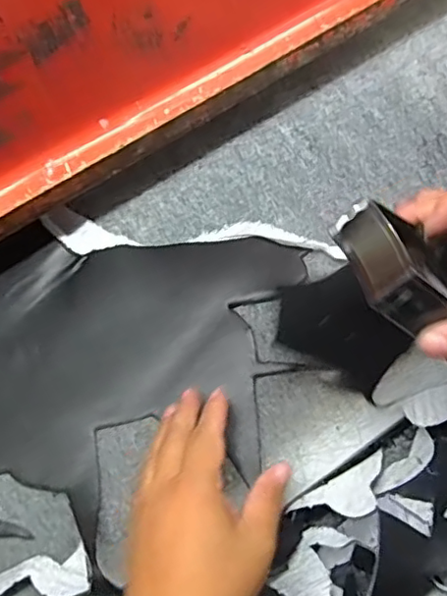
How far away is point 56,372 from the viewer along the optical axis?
468 millimetres

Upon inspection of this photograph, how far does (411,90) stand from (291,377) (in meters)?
0.29

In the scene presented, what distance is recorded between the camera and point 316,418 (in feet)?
1.40

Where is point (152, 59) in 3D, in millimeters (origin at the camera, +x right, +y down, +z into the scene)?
(-49, -173, 432)

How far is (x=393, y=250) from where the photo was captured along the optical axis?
30.2 centimetres

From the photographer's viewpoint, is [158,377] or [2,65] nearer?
[2,65]

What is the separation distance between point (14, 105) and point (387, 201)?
291mm

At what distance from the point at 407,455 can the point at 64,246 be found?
31.8 cm

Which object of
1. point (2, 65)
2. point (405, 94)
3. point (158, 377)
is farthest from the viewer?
point (405, 94)

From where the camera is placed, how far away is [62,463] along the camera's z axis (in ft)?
1.45

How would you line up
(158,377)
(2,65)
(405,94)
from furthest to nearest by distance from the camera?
(405,94), (158,377), (2,65)

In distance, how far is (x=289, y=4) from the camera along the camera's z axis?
0.46 m

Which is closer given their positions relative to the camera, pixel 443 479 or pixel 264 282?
pixel 443 479

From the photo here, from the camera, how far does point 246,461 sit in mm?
425

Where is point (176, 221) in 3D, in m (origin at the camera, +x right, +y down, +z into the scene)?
(-0.037, -0.065, 0.505)

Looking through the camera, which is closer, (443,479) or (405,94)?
(443,479)

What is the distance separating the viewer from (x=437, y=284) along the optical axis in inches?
15.01

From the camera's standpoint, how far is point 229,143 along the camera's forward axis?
527mm

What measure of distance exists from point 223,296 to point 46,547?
0.688 feet

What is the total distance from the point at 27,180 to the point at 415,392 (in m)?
0.32

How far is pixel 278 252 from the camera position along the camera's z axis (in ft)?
1.55

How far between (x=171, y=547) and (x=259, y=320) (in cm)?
18.2

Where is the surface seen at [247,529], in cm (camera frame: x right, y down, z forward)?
(1.5, 13.1, 34.2)
